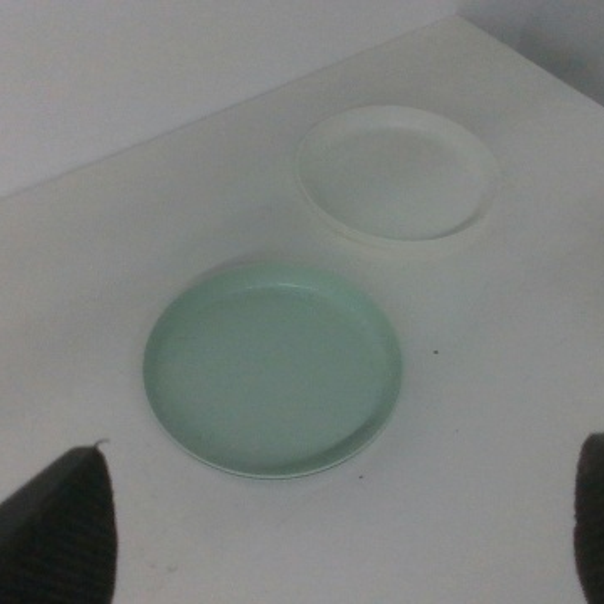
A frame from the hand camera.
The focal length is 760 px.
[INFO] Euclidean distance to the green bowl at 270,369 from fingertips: 0.439 m
